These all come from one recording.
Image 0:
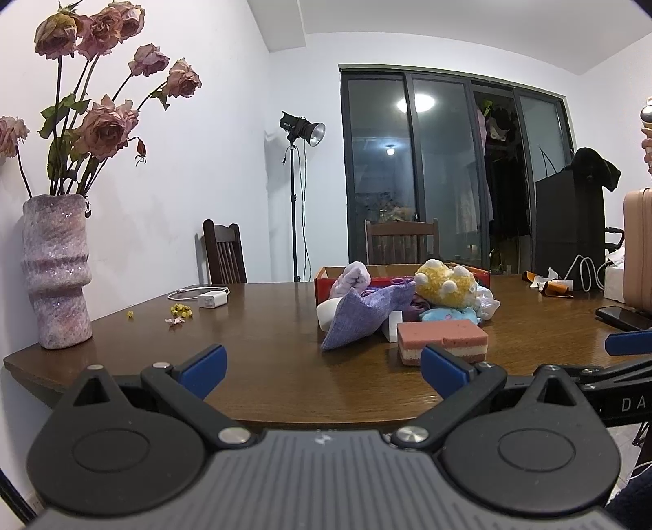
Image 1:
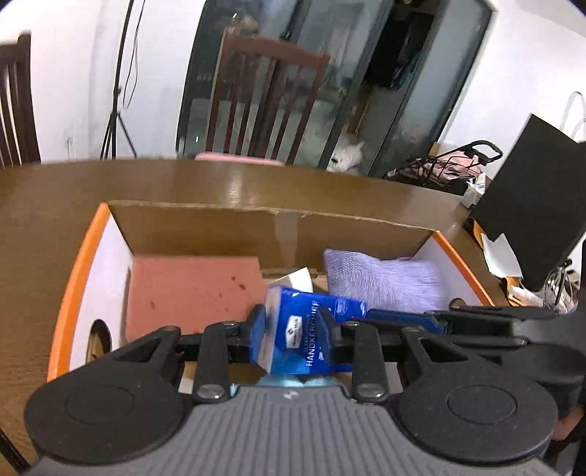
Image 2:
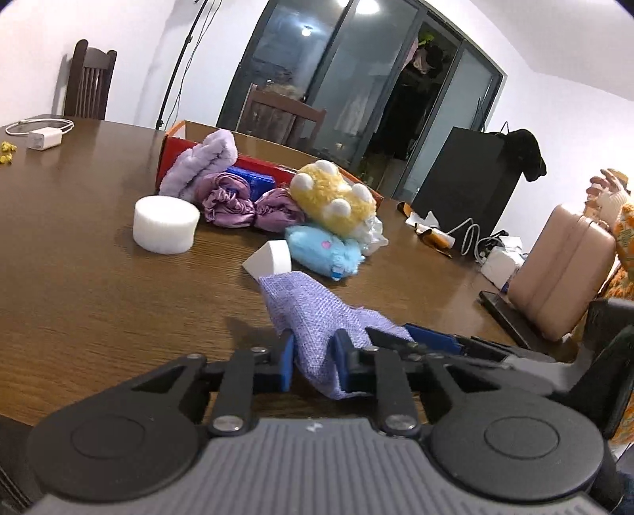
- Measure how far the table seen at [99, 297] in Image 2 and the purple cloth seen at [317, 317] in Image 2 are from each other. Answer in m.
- 0.14 m.
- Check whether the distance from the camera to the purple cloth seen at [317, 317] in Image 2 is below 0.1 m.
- No.
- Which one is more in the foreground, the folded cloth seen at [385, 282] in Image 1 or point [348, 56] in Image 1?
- The folded cloth seen at [385, 282] in Image 1.
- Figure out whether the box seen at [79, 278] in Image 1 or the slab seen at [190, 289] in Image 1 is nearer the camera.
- The box.
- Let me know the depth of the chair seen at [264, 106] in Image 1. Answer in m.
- 1.05 m.
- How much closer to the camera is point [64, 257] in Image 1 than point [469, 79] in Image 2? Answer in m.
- 1.94 m.
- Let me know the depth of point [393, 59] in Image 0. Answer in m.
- 2.03 m.
